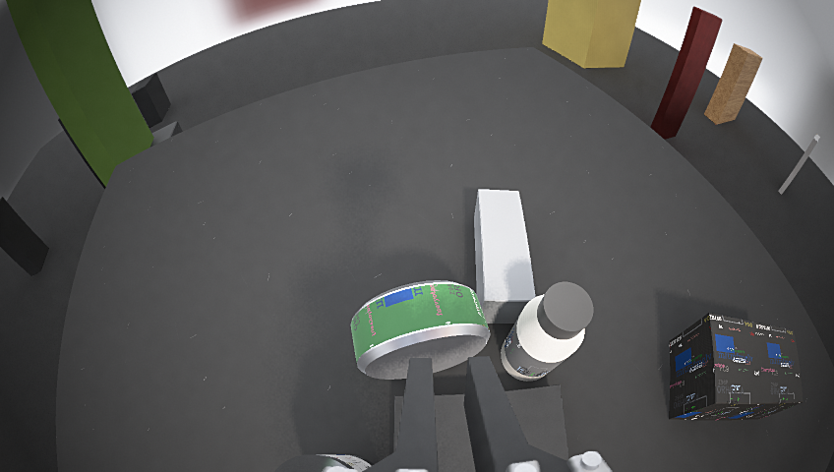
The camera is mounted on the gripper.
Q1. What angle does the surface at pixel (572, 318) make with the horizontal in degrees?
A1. 0

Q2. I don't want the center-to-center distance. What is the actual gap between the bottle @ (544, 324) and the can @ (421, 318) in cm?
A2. 1.6

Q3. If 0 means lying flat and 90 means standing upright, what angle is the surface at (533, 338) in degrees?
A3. 64

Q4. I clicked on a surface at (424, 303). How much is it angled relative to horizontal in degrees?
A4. 7

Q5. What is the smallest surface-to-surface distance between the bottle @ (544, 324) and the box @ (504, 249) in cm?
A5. 0.5

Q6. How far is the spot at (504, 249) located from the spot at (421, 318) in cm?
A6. 10.4

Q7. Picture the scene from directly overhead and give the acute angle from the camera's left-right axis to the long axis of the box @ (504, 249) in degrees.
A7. 86

